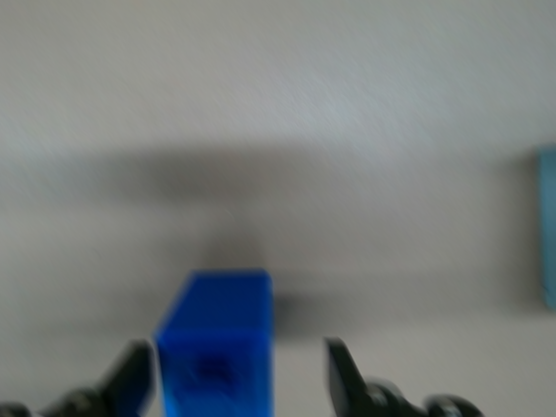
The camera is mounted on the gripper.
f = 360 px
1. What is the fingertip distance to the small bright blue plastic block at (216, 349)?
0.018 metres
